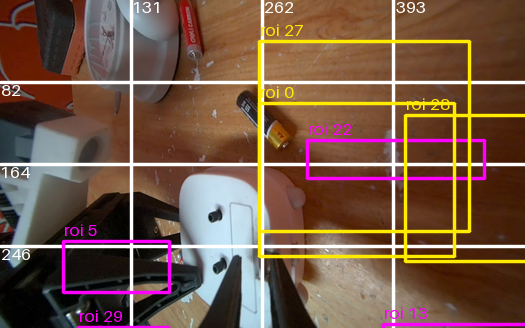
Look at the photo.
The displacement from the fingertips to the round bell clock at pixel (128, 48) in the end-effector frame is five inches left, four inches up and five inches forward.
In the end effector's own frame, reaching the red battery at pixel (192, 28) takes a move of two inches left, four inches up and five inches forward.
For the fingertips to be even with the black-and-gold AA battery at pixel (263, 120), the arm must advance two inches.
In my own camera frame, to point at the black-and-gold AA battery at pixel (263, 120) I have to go up.
